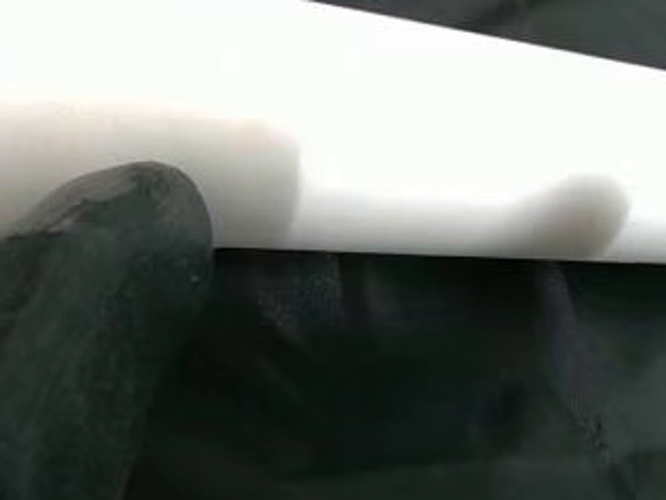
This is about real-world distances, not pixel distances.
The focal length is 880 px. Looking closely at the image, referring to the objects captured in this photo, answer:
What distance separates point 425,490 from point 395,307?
0.03 m

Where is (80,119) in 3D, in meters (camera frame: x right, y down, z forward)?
(-0.028, -0.015, 0.098)

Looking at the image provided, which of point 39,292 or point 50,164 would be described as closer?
point 39,292

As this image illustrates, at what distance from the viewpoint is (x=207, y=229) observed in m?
0.10

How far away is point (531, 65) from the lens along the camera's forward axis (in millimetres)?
122

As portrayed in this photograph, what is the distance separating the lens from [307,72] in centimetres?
10.8

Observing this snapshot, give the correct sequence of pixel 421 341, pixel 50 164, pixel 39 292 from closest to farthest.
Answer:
pixel 39 292
pixel 50 164
pixel 421 341

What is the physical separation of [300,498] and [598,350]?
58 mm

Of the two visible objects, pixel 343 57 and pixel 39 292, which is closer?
pixel 39 292

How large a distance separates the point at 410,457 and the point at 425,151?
4.8cm

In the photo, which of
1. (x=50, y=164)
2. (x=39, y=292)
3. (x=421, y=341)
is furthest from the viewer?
(x=421, y=341)

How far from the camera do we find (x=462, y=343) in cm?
13.9

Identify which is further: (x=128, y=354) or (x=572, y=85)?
(x=572, y=85)

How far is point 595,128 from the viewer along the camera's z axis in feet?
0.40

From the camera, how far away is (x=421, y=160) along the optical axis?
0.375 ft

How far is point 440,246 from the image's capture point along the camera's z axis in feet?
0.42

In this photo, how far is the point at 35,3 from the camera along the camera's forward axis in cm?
9.8

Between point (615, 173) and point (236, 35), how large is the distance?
0.187 feet

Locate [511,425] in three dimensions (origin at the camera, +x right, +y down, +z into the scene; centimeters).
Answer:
(2.9, 2.8, 14.2)

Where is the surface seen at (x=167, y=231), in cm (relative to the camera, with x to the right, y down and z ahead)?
(-1.6, -0.2, 8.3)

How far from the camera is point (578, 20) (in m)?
0.17

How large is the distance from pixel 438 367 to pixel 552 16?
7.7cm

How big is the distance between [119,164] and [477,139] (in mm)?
47
